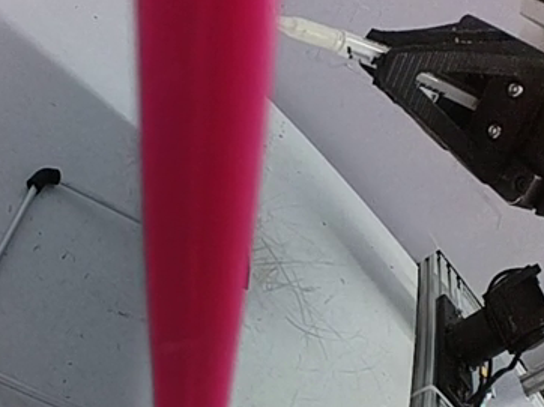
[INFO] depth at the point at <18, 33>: 40.7 cm
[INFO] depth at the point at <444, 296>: 67.8 cm
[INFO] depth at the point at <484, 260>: 75.5 cm
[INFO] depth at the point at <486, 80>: 21.5 cm
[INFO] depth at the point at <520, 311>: 53.9 cm
